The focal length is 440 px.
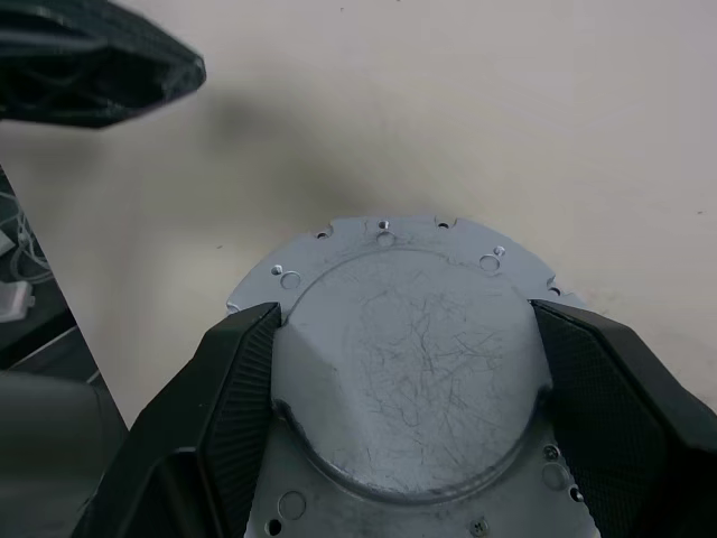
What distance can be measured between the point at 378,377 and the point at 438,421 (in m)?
0.014

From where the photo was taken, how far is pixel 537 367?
88mm

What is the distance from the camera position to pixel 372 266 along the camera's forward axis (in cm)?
10.2

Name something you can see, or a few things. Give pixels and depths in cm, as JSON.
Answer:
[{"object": "round silver lid", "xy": [409, 335], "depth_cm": 9.2}]

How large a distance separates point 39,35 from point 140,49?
0.067 ft

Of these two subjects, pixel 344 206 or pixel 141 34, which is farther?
pixel 344 206

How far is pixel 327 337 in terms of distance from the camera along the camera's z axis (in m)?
0.093

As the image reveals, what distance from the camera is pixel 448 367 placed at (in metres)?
0.088

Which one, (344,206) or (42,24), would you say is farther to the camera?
(344,206)

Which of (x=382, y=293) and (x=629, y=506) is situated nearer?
(x=629, y=506)

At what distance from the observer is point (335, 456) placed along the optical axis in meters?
0.079

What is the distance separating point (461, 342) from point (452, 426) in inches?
0.69

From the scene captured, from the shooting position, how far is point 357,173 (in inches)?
7.14

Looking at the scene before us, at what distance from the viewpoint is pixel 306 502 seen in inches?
3.03

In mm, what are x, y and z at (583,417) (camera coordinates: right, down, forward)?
(39, 25, 75)

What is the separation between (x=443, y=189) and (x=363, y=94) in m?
0.068

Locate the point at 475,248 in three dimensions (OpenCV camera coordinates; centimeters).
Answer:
(2.9, -0.6, 10.7)

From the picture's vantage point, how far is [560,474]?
0.262 ft
